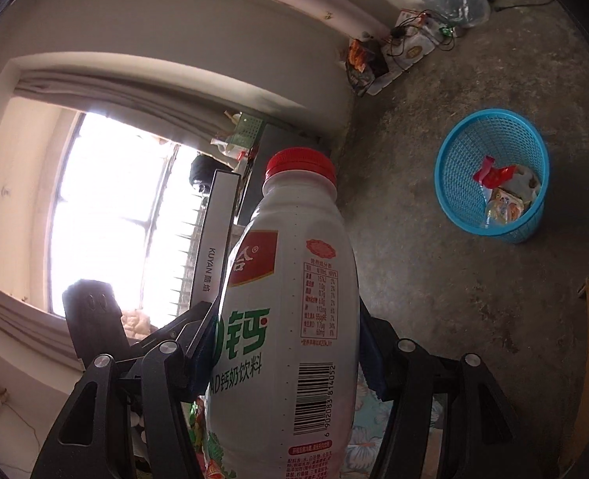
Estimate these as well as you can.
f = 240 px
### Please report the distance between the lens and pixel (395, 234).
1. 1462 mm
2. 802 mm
2

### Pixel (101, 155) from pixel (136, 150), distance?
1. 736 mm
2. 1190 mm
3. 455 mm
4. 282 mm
3

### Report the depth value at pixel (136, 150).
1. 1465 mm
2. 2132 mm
2

